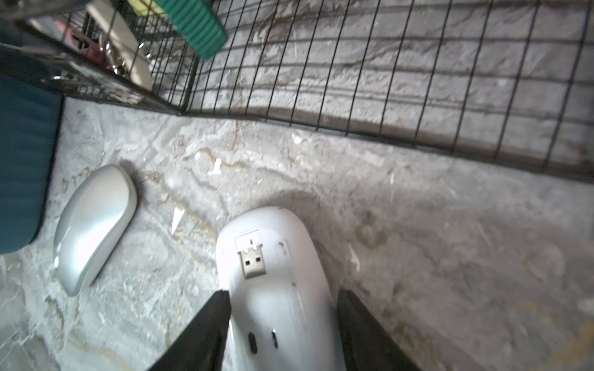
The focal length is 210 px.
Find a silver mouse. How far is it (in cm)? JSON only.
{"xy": [97, 213], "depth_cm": 15.8}
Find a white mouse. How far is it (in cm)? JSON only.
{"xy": [283, 323], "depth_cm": 8.4}
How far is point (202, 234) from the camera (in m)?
0.145
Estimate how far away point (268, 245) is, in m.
0.096
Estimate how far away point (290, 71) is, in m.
0.131
